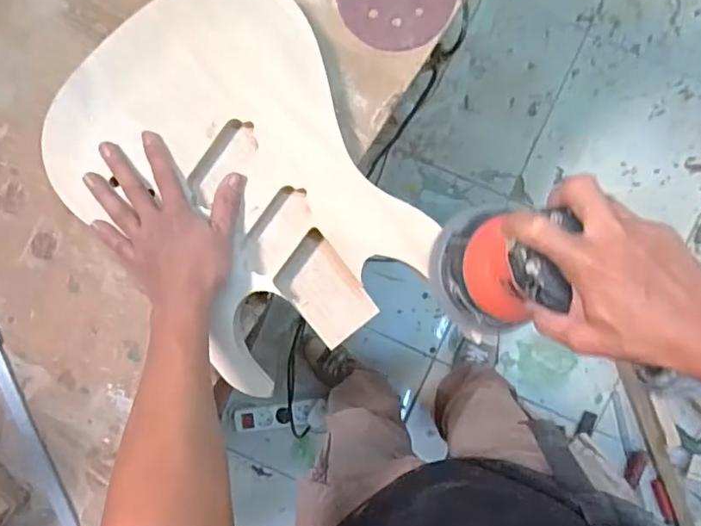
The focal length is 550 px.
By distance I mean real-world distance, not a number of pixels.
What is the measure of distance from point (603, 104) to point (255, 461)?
3.653 feet

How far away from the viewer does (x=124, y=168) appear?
51.8 cm

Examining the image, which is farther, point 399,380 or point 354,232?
point 399,380

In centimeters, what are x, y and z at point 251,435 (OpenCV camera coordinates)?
(-23.6, 40.2, 125.0)

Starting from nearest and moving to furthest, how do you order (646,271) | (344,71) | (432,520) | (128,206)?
(646,271) < (432,520) < (128,206) < (344,71)

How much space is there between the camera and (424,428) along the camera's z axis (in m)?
1.28

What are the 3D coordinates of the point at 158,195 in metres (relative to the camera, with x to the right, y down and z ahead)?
(-0.190, -0.065, 0.528)

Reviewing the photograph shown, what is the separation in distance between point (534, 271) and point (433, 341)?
892mm

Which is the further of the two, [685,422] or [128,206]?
[685,422]

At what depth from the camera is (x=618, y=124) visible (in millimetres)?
1296

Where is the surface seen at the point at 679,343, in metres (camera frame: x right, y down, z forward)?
(0.205, 0.052, 0.373)

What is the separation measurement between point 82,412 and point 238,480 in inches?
29.89

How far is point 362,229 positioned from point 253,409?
0.82 metres

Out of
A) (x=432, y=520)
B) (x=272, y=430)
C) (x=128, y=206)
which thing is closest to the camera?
(x=432, y=520)

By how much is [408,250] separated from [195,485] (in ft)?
0.99

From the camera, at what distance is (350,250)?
21.23 inches

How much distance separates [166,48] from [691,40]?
3.973 ft

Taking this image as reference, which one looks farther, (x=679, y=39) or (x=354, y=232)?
(x=679, y=39)

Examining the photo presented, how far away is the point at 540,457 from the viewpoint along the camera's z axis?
0.54m

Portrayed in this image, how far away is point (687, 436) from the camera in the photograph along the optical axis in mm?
1286

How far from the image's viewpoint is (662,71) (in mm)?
1303

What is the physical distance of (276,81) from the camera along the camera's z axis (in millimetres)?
532

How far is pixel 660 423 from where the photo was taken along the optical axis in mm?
1285
